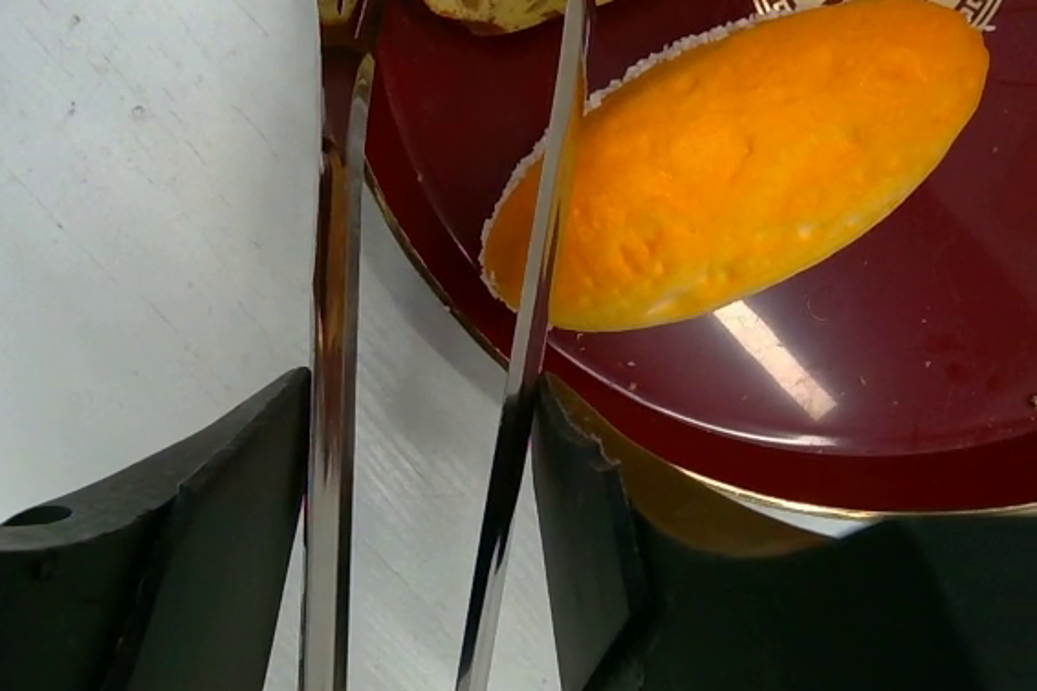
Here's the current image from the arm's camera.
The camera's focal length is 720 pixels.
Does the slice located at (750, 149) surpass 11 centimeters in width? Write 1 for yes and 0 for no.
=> 0
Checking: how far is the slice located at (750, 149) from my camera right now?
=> I'd estimate 15.0 centimeters.
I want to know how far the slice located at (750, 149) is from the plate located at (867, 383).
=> Around 9.4 centimeters.
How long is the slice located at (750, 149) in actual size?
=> It comes to about 9.6 centimeters.
